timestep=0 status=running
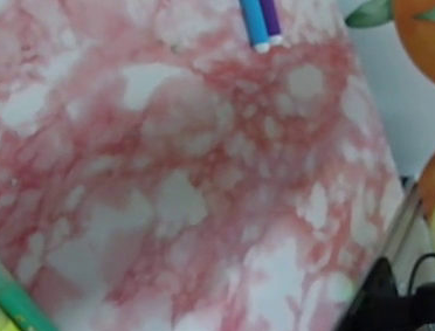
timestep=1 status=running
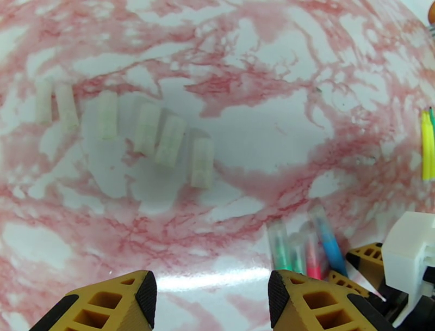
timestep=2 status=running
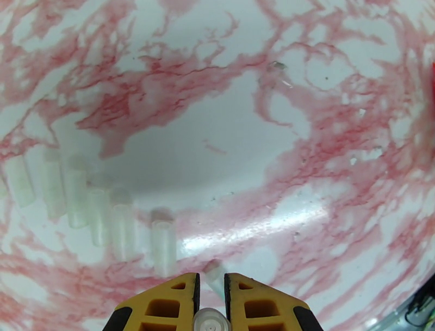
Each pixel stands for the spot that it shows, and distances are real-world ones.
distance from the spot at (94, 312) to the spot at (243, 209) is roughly 0.166 m
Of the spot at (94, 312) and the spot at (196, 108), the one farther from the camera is the spot at (94, 312).
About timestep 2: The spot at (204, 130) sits 0.132 m from the camera.
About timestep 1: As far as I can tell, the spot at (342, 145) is 0.206 m from the camera.
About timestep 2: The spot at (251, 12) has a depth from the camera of 0.117 m.
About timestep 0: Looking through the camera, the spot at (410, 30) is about 0.652 m away.
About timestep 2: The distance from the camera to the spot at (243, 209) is 0.145 m.
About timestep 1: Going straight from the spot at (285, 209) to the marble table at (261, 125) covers 0.075 m.
